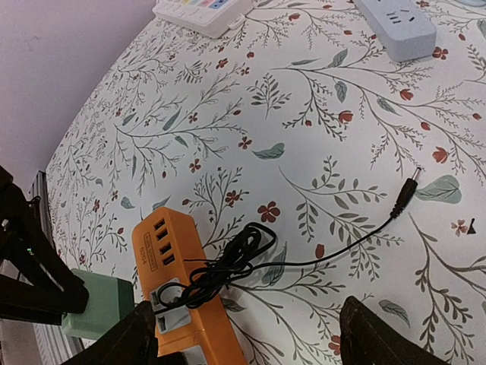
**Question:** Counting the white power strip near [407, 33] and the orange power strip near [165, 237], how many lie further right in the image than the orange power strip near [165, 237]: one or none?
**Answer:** one

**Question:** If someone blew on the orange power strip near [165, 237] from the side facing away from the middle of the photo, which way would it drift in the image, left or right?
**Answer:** right

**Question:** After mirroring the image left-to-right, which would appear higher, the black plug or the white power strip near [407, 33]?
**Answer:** the white power strip

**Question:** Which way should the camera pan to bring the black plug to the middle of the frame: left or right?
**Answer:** right

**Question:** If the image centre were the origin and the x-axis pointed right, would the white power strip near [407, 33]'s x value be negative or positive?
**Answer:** positive

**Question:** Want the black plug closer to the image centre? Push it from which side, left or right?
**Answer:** right

